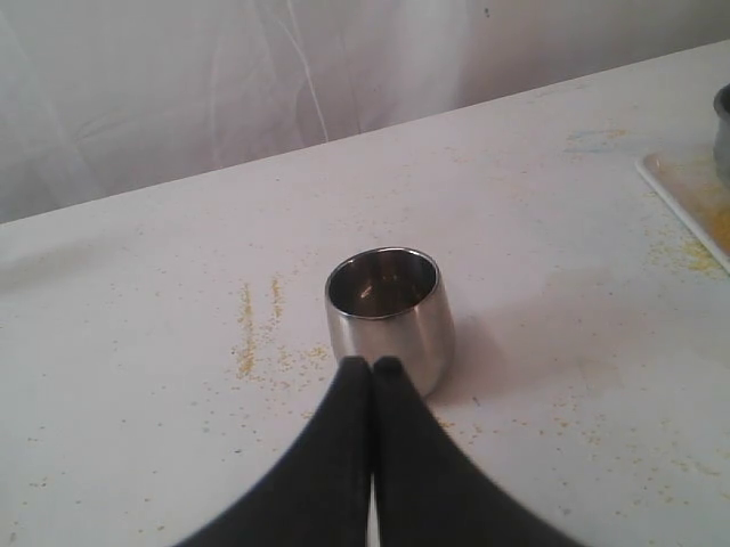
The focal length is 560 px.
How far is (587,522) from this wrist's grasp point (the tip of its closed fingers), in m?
0.19

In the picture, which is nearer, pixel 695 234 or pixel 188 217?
pixel 695 234

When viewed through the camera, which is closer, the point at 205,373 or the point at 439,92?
the point at 205,373

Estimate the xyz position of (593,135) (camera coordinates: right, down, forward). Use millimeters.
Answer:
(242, -120, 596)

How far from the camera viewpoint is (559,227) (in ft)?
1.50

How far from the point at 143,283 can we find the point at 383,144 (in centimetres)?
32.6

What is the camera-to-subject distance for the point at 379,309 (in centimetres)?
35.2

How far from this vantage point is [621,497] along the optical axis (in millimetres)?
264

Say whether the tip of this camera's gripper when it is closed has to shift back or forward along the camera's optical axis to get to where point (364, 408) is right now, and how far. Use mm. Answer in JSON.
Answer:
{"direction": "back", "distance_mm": 27}

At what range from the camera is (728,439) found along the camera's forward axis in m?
0.28

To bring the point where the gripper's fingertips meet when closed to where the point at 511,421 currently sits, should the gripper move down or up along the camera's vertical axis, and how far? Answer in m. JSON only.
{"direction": "down", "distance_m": 0.063}

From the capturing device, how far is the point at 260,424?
341 mm

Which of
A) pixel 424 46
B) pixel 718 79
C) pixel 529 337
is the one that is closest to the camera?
pixel 529 337

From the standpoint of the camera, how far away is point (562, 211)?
477mm

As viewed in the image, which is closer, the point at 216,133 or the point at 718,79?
the point at 718,79

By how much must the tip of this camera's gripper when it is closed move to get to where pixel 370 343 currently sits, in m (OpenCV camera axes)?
(0.002, 0.020, 0.186)

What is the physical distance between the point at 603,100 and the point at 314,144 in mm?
378

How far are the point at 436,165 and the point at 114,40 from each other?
1.392ft

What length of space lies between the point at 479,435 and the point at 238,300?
0.23m

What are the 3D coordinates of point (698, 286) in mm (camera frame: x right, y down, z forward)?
(219, 25, 371)

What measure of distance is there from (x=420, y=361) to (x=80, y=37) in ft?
2.01

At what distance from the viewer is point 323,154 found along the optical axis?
693 mm

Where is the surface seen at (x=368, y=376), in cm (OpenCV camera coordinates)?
(0.1, 2.4, 10.5)

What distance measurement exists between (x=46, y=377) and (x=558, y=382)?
36.1cm

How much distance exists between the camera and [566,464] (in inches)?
11.12

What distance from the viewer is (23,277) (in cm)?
56.1

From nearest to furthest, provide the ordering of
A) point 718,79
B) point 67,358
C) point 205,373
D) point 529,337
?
point 529,337 → point 205,373 → point 67,358 → point 718,79
